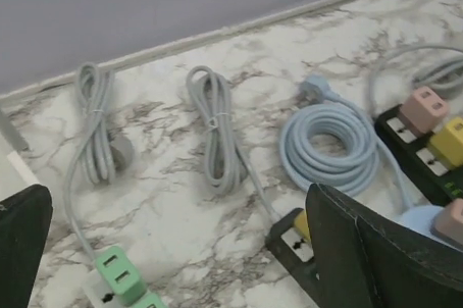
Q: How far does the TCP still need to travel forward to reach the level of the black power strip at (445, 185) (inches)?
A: 7.5 in
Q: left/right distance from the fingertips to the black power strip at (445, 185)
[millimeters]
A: Right: 278 mm
